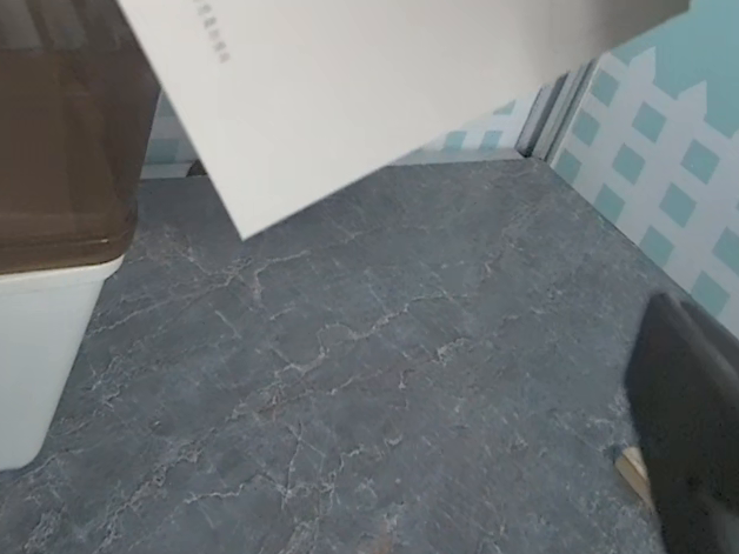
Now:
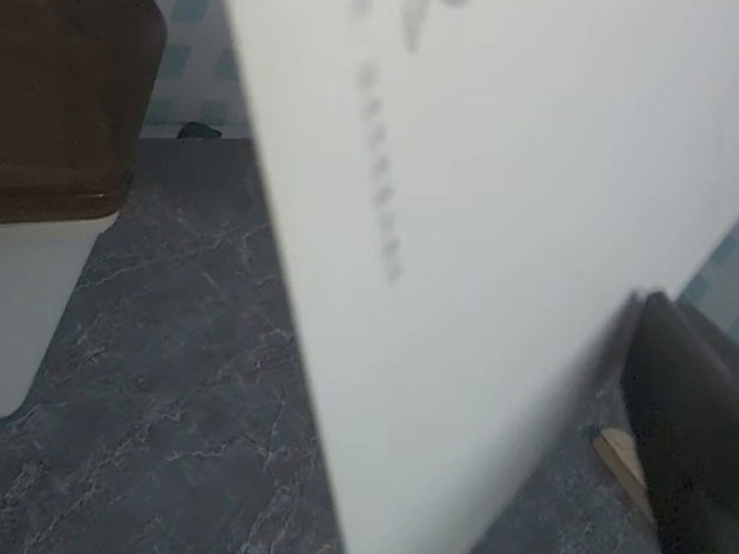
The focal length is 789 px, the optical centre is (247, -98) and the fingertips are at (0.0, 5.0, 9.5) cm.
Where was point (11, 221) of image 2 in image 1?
[18, 271]
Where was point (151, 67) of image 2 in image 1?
[147, 110]
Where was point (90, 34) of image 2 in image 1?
[86, 82]
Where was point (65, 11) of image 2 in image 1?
[61, 61]
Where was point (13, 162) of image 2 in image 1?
[18, 212]
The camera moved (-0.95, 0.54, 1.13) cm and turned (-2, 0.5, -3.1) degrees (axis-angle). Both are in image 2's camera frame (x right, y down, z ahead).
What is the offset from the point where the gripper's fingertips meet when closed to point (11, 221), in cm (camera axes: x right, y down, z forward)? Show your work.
Same point in image 1: (18, 271)
Lens distortion: small, but non-square pixels can throw off triangulation
Depth by eye ≈ 30.4 cm
Right of the camera ≈ -9.1 cm
Down from the camera ≈ 11.6 cm
Offset = (right, down, depth) − fingertips = (-9.1, 11.6, 30.4) − (0.0, 5.0, 9.5) = (-9.1, 6.6, 20.9) cm
Would the fingertips close on that exact spot? no
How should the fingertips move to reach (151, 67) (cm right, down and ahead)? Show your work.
Same point in image 1: (147, 110)
Lens distortion: small
Without the rotation = (147, 110) rotated by (2, -0.5, 3.1) degrees = (131, 75)
Parallax in x = 131 − 151 = -20 px
Pixels from centre = 131 − 247 = -116 px
Depth = (focal length × move right − pixels from centre × move ahead) / parallax = (789 × (-0.95) − (-116) × 1.13) / (-20) = (-749.55 − (-131.08)) / (-20) = -618.47 / (-20) = 30.9 cm
Right of the camera ≈ -3.8 cm
Down from the camera ≈ 6.1 cm
Offset = (right, down, depth) − fingertips = (-3.8, 6.1, 30.9) − (0.0, 5.0, 9.5) = (-3.8, 1.1, 21.4) cm
Would the fingertips close on that exact spot? no
